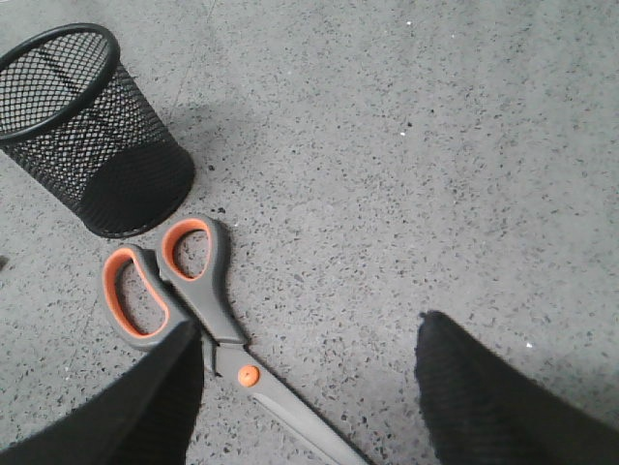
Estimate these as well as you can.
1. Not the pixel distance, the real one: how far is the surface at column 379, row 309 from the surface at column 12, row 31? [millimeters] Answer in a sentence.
My estimate is 517 mm.
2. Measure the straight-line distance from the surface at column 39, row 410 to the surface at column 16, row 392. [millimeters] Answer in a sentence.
They're about 20 mm apart.
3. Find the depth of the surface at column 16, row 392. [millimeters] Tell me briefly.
259 mm, roughly.
